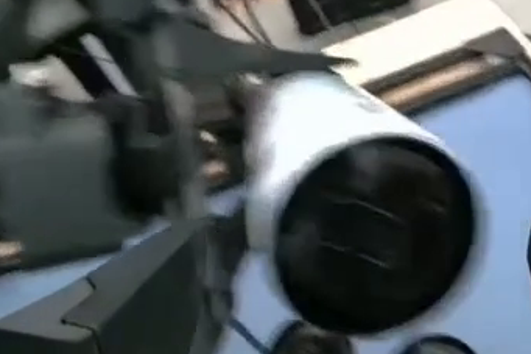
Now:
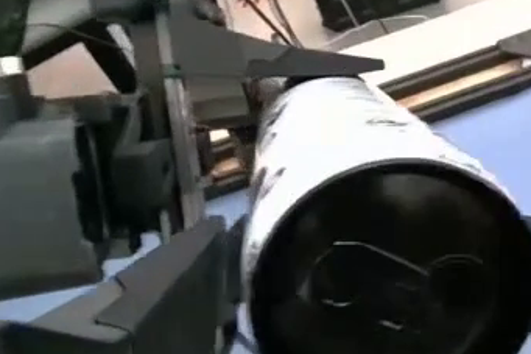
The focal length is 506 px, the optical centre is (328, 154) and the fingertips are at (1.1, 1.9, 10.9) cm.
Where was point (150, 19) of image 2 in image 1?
[148, 28]
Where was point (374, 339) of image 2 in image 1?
[364, 273]
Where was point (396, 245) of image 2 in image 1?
[379, 202]
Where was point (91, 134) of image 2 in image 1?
[109, 129]
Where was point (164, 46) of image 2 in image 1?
[165, 52]
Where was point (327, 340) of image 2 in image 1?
[328, 277]
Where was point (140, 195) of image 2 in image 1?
[151, 182]
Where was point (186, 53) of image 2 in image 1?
[189, 58]
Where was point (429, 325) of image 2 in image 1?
[404, 259]
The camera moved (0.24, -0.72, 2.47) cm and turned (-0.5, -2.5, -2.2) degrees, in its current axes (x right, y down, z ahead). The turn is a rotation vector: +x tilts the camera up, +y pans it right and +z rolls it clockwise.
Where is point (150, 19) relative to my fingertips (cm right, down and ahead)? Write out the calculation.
In image 1: (148, 28)
Lens distortion: small
Corrected for the turn = (148, 28) rotated by (0.5, 2.5, 2.2) degrees = (177, 19)
Shift in x = 177 − 150 = 27 px
Pixels from centre = 177 − 328 = -151 px
Depth = (focal length × move right − pixels from centre × move ahead) / shift = (506 × 0.24 − (-151) × 2.47) / 27 = (121.44 − (-372.97)) / 27 = 494.41 / 27 = 18.3 cm
Right of the camera = (x − centre x) × depth / focal length = (150 − 328) × 18.3 / 506 = -6.4 cm
Down from the camera = (y − centre y) × depth / focal length = (19 − 154) × 18.3 / 506 = -4.9 cm
From the fingertips = (right, down, depth) − fingertips = (-6.4, -4.9, 18.3) − (1.1, 1.9, 10.9) = (-7.5, -6.8, 7.4) cm
If I closed now, would that point be between the fingertips? no
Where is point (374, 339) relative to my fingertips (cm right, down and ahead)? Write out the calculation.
In image 1: (364, 273)
Lens distortion: small
Corrected for the turn = (364, 273) rotated by (0.5, 2.5, 2.2) degrees = (382, 271)
Shift in y = 271 − 339 = -68 px
Pixels from centre = 271 − 154 = 117 px
Depth = (focal length × move down − pixels from centre × move ahead) / shift = (506 × (-0.72) − 117 × 2.47) / (-68) = (-364.32 − 288.99) / (-68) = -653.31 / (-68) = 9.6 cm
Right of the camera = (x − centre x) × depth / focal length = (374 − 328) × 9.6 / 506 = 0.9 cm
Down from the camera = (y − centre y) × depth / focal length = (339 − 154) × 9.6 / 506 = 3.5 cm
From the fingertips = (right, down, depth) − fingertips = (0.9, 3.5, 9.6) − (1.1, 1.9, 10.9) = (-0.2, 1.6, -1.3) cm
If I closed now, would that point be between the fingertips? maybe
